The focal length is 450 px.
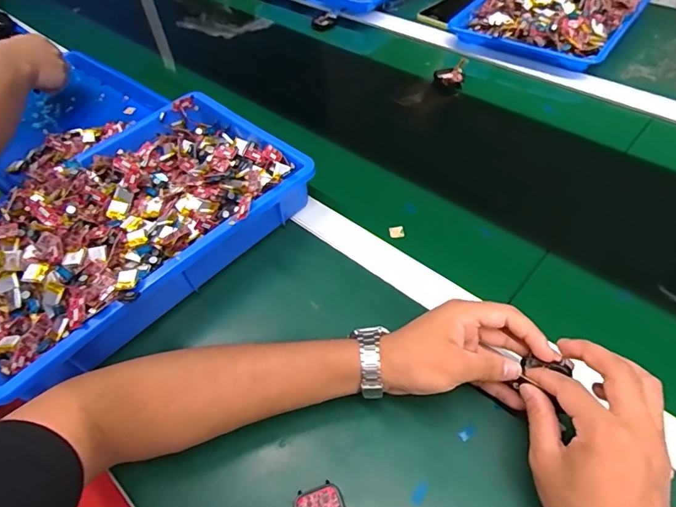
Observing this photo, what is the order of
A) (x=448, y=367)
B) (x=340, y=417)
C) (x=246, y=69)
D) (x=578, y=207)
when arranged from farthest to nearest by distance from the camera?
(x=246, y=69) > (x=578, y=207) > (x=340, y=417) > (x=448, y=367)

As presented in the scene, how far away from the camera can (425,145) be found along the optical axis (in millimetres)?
1183

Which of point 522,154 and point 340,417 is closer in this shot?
point 340,417

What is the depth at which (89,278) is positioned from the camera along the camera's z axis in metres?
0.418

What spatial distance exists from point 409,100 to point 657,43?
0.523m

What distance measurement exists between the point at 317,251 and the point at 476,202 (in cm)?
81.5

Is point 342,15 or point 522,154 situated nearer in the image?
point 342,15

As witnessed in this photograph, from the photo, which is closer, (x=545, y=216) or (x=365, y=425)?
(x=365, y=425)

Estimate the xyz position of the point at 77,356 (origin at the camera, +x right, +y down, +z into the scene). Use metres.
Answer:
(-0.231, 0.092, 0.400)

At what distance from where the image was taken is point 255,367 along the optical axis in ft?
1.159

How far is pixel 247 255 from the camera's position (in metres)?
0.509

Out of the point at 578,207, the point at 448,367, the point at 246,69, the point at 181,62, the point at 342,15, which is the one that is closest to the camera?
the point at 448,367

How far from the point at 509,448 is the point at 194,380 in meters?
0.251

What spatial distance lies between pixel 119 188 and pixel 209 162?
0.339ft

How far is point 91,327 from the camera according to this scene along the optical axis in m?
0.396

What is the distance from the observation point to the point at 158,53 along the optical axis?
1.292 m

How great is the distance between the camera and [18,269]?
427 mm

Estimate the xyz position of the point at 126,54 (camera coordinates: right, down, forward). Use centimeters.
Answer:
(-54.4, -51.2, 116.5)

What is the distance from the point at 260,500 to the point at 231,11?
3.618 ft

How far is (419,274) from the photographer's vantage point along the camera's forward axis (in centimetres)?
63.4

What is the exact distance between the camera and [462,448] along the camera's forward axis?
0.362 meters

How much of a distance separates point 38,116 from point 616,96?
86.7cm

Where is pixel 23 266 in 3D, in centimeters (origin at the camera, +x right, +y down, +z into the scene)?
(-29.7, 1.2, 42.7)
